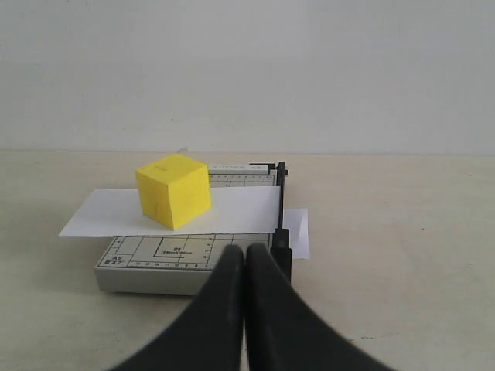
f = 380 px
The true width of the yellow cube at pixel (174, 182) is eight centimetres.
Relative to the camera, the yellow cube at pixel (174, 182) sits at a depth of forty-two centimetres.
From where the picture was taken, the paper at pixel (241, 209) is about forty-seven centimetres away.
